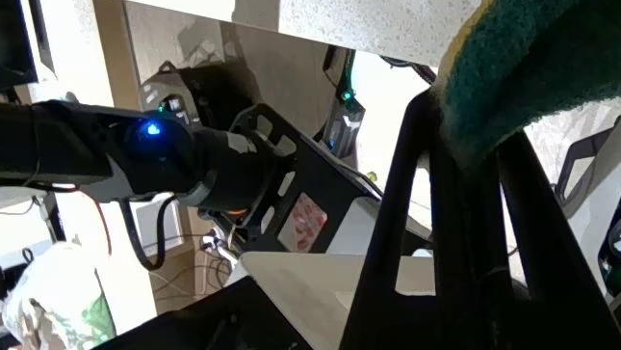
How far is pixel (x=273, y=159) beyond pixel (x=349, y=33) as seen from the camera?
18.1 centimeters behind.
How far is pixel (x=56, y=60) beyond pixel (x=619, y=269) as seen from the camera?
27.7 centimeters behind.
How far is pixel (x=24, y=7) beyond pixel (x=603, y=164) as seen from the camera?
26.9 centimeters behind.
